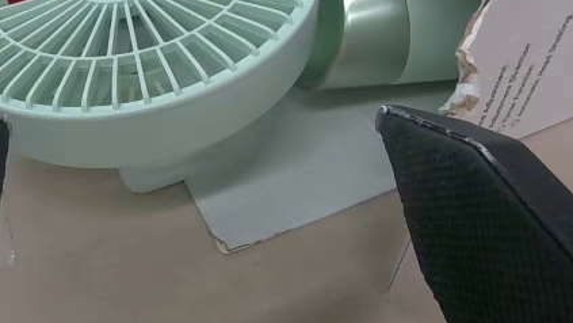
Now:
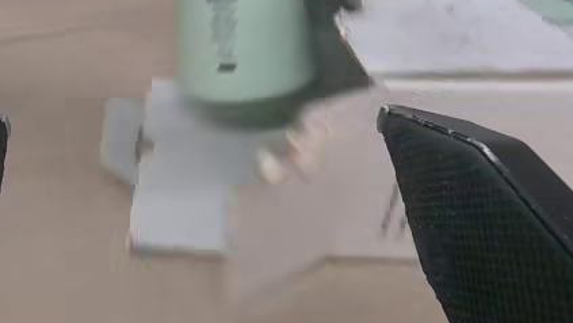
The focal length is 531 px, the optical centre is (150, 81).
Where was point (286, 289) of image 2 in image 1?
[300, 115]
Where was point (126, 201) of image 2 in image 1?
hidden
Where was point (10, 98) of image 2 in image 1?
out of view
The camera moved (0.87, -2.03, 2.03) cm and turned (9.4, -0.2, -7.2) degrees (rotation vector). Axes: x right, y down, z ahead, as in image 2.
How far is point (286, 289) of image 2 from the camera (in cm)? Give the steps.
In image 1: (300, 115)
Lens distortion: small
With the camera's turn undone = (300, 115) rotated by (-9.4, 0.2, 7.2) degrees = (295, 224)
Shift in y = 224 - 289 = -65 px
Pixels from centre = 224 - 81 = 143 px
Depth = (focal length · move down - pixels from centre · move ahead) / shift = (531 · (-2.03) - 143 · 2.03) / (-65) = (-1077.93 - 290.29) / (-65) = -1368.22 / (-65) = 21.0 cm
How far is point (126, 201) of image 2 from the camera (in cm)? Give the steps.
In image 1: hidden, so can't triangulate
Depth ≈ 25.2 cm
